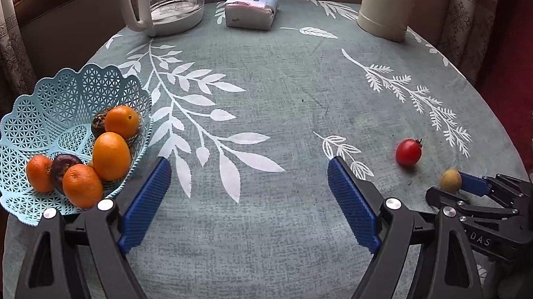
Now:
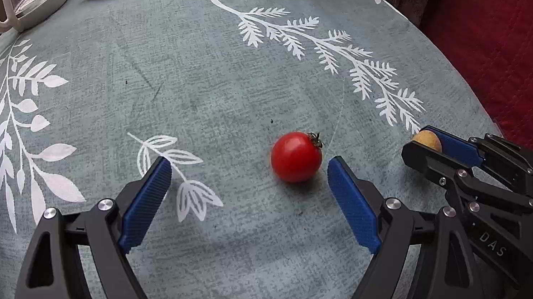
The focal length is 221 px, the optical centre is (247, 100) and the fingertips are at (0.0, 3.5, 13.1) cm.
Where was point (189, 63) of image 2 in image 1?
[342, 96]
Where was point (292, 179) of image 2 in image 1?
[408, 162]
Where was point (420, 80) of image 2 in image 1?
[470, 122]
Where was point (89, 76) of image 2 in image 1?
[267, 91]
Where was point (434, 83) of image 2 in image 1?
[478, 125]
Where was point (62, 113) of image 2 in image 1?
[248, 112]
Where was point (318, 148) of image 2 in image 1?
[420, 149]
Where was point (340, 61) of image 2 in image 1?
[424, 106]
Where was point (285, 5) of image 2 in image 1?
[389, 64]
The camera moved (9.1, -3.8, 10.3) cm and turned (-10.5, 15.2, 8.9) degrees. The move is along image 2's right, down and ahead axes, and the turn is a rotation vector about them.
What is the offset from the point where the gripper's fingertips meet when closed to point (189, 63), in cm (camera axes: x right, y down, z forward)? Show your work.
Match in image 1: (342, 96)
Lens distortion: too large to triangulate
Depth ≈ 17.7 cm
Right of the camera ≈ -4.9 cm
Down from the camera ≈ -3.0 cm
From the fingertips = (right, down, depth) - fingertips = (-4.9, -3.0, 17.7) - (0.0, 3.5, 13.1) = (-4.9, -6.5, 4.6) cm
Would closing now pinch that exact spot? no
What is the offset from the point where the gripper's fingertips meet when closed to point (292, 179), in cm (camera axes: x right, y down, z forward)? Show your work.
Match in image 1: (408, 162)
Lens distortion: too large to triangulate
Depth ≈ 11.4 cm
Right of the camera ≈ 2.5 cm
Down from the camera ≈ 4.3 cm
From the fingertips = (right, down, depth) - fingertips = (2.5, 4.3, 11.4) - (0.0, 3.5, 13.1) = (2.5, 0.8, -1.7) cm
Would closing now pinch that exact spot? maybe
